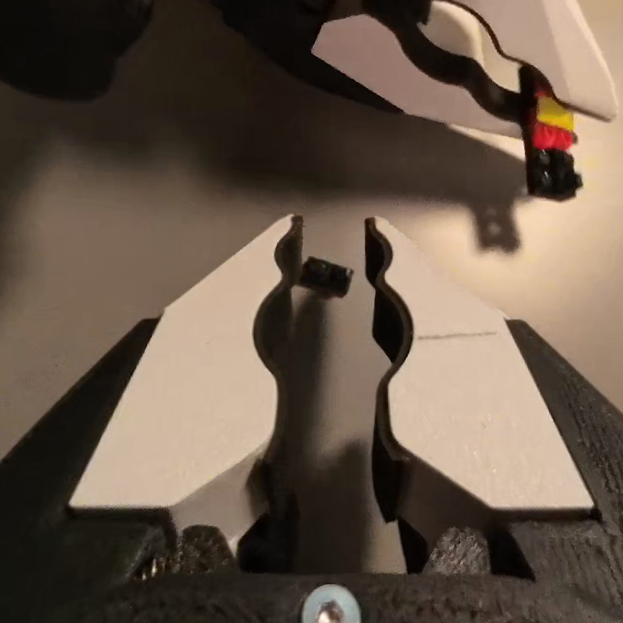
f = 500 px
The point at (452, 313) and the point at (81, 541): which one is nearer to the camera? point at (81, 541)
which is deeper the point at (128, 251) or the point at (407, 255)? point at (128, 251)
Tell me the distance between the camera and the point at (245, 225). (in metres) 0.173
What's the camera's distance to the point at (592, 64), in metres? 0.147
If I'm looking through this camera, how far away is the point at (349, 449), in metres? 0.156
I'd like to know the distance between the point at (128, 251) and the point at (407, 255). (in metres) 0.098
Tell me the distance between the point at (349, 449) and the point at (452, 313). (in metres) 0.074
